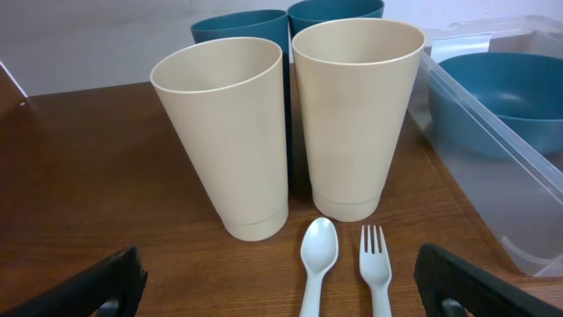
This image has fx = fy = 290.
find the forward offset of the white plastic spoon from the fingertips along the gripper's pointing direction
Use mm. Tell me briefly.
Estimated 126 mm.

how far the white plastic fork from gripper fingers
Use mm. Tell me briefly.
It's 179 mm.

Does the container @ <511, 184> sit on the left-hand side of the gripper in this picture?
no

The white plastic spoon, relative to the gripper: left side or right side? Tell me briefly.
It's right for the white plastic spoon.

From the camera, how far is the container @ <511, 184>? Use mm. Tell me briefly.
Roughly 202 mm from the viewpoint.

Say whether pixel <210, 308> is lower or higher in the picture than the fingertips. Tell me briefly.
In the picture, pixel <210, 308> appears lower than the fingertips.

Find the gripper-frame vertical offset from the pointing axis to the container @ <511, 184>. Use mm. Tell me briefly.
It's 33 mm down.

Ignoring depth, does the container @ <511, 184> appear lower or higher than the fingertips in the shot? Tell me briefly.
The container @ <511, 184> is higher in the shot.

